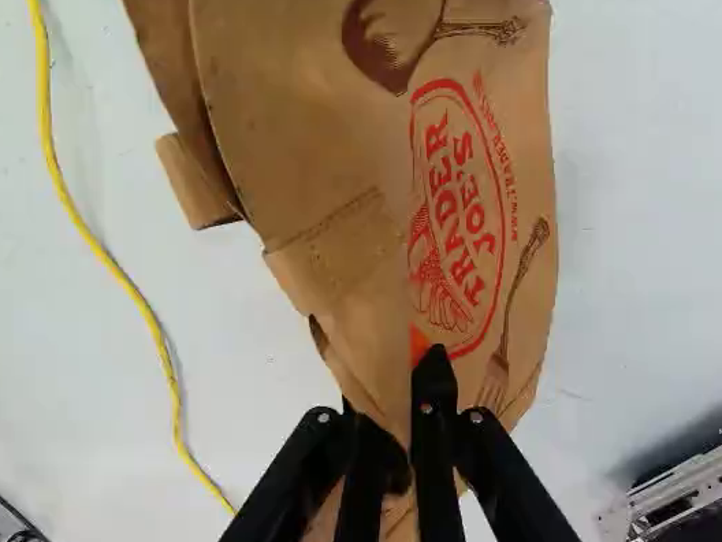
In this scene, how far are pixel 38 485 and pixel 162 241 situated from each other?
0.77 metres

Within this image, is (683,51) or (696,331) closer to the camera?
(683,51)

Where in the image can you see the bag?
(309, 118)

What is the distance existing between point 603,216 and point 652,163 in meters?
0.06

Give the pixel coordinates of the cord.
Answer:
[122, 275]

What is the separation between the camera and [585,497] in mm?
483

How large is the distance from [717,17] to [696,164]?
0.405 ft

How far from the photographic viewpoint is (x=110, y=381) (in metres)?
0.56

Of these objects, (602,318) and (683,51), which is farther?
(602,318)

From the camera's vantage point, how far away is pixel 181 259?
43.6 centimetres

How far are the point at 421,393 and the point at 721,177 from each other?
0.39 m

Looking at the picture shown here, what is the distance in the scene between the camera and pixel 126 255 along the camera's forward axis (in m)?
0.45

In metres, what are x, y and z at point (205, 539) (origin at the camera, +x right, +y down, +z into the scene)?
(-0.338, 0.588, 0.727)

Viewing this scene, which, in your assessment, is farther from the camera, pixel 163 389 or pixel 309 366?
pixel 163 389

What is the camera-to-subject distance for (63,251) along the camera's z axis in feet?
1.53

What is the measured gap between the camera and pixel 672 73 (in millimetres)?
259

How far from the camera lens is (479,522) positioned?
1.809 ft

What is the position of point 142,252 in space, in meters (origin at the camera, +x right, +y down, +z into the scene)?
(-0.272, -0.023, 0.443)

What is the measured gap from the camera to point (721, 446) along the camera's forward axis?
35.9cm
